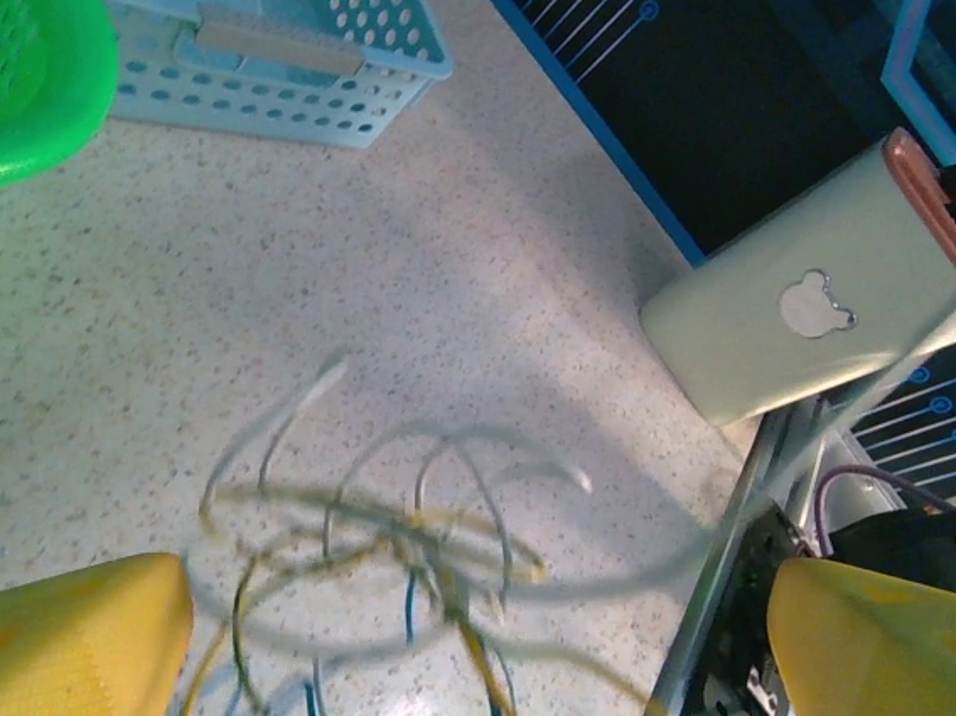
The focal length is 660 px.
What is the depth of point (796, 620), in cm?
8.4
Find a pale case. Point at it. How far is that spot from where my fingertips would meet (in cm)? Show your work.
Where the fingertips would meet: at (477, 593), depth ≈ 9.3 cm
Pale case: at (789, 312), depth ≈ 44.8 cm
Forward = object depth - fingertip depth = 44.8 - 9.3 = 35.5 cm
Right of the fingertips ≈ 21.9 cm
Down from the fingertips ≈ -6.2 cm
Distance = sqrt(forward^2 + right^2 + down^2) = sqrt(35.5^2 + 21.9^2 + (-6.2)^2) = 42.2 cm
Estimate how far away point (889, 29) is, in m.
0.518
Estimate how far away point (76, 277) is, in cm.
27.1
